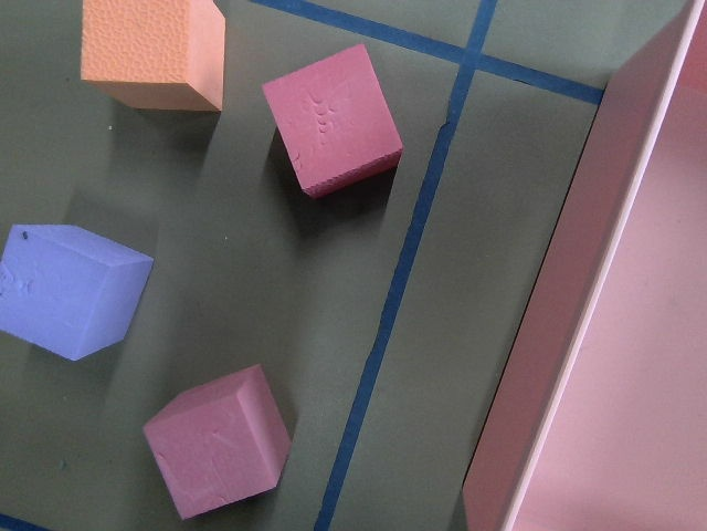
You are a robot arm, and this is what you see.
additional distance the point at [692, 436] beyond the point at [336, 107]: 60 millimeters.
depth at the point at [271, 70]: 333 millimeters.
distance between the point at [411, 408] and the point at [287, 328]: 99 millimeters.
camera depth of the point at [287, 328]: 343 millimeters.
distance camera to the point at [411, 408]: 344 millimeters.
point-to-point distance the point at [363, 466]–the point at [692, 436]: 218 millimeters.
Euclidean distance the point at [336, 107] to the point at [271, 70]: 84 millimeters.
